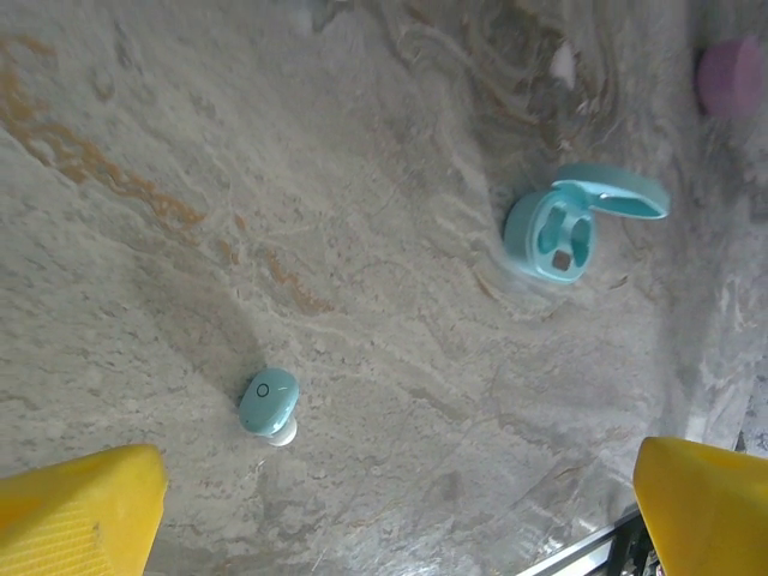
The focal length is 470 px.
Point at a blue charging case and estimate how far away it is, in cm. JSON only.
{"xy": [550, 237], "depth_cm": 21.7}
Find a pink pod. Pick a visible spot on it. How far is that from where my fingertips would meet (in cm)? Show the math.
Where the fingertips would meet: at (396, 465), depth ~ 9.3 cm
Pink pod: at (729, 75), depth ~ 29.8 cm
Ahead = object depth - fingertip depth = 29.8 - 9.3 = 20.5 cm
Right of the fingertips ~ 21.5 cm
Down from the fingertips ~ -17.2 cm
Straight-line distance = sqrt(ahead**2 + right**2 + down**2) = sqrt(20.5**2 + 21.5**2 + (-17.2)**2) = 34.3 cm
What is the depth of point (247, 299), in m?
0.147
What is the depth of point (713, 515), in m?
0.071
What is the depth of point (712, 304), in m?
0.439
